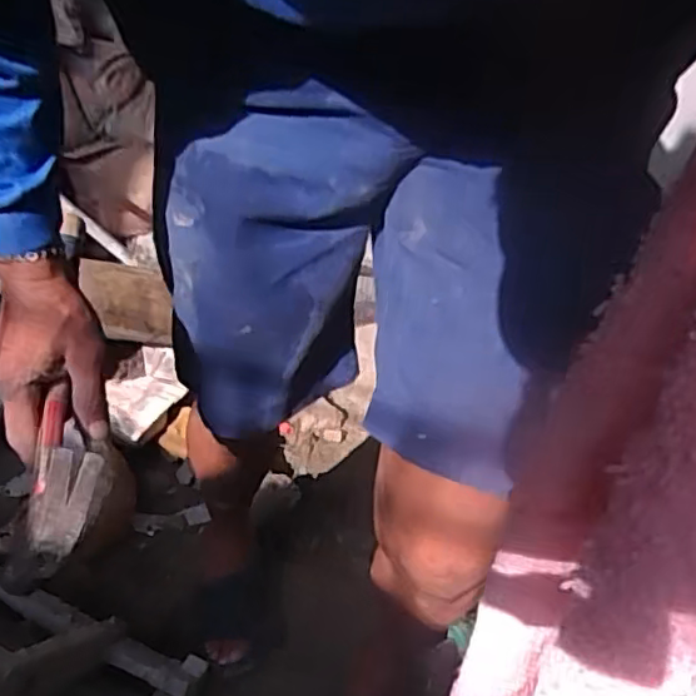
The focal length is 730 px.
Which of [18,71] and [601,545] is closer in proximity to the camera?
[601,545]

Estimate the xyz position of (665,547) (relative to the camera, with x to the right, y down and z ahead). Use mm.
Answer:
(44, 30, 109)

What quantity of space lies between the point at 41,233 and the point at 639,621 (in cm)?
46.5

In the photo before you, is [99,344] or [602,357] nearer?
[602,357]

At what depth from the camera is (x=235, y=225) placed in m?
0.55

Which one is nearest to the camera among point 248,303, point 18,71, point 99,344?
point 18,71

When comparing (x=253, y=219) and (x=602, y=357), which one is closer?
(x=602, y=357)

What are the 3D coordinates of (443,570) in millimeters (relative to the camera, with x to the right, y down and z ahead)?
(58, 143, 457)

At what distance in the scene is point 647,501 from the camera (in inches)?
4.35

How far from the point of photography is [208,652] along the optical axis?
3.052 ft

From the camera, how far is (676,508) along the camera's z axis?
0.11 m

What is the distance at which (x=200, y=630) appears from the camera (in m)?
0.99

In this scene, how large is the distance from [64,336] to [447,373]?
0.26 meters

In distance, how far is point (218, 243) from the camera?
1.856ft

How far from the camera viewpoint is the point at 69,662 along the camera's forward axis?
2.753 feet

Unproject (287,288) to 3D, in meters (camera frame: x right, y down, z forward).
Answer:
(-0.051, -0.039, 0.574)

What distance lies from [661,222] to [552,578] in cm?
6.4

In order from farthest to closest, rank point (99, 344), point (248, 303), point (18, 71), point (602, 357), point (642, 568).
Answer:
point (248, 303), point (99, 344), point (18, 71), point (602, 357), point (642, 568)

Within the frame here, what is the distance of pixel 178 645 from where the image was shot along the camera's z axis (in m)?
0.96

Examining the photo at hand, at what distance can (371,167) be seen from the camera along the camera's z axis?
1.674ft

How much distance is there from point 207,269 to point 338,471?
84.6cm

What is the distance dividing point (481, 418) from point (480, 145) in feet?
0.51

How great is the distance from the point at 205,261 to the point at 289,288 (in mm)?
68
